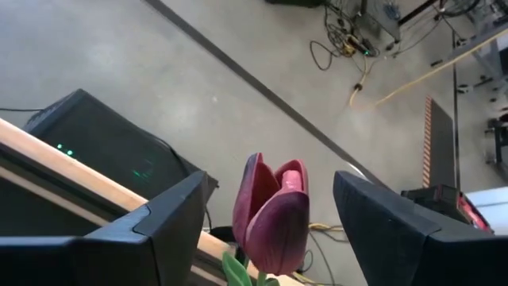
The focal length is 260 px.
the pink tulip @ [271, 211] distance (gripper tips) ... 1.3 centimeters
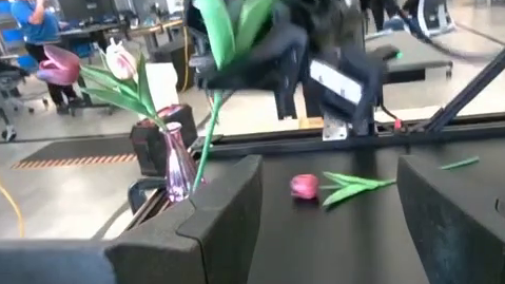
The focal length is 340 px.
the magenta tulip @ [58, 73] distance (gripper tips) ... 44.9 centimeters
